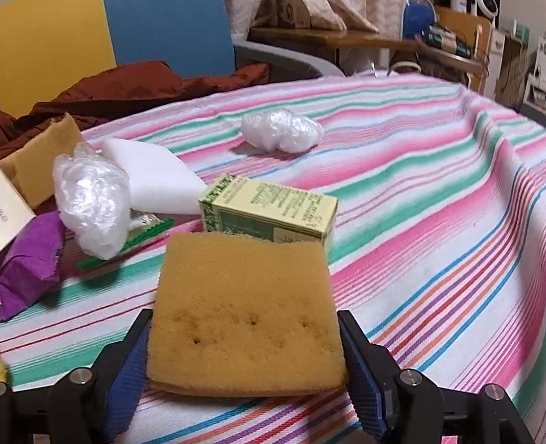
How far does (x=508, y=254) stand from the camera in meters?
0.16

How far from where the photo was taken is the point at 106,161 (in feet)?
0.48

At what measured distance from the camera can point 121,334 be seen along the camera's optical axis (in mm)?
127

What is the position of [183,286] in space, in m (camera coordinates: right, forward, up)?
(-0.031, 0.104, -0.023)

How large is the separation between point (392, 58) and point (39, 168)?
128.9cm

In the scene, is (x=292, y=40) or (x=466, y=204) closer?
(x=466, y=204)

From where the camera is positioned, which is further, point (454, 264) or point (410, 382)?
point (454, 264)

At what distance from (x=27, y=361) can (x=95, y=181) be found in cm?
9.9

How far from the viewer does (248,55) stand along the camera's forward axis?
0.83m

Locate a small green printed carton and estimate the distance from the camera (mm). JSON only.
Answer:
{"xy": [272, 211], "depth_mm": 154}

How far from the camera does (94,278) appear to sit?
0.499 feet

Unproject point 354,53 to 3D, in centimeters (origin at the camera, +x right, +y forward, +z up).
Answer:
(29.5, 94.3, 58.5)

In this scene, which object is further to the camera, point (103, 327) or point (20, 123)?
point (20, 123)

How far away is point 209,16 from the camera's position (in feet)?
2.61

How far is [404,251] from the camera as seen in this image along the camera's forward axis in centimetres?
17.0

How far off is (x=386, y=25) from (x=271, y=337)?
1.68 metres

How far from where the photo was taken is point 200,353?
0.297 feet

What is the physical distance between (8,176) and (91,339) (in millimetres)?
151

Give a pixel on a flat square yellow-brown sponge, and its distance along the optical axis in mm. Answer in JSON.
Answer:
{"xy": [246, 313], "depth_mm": 99}
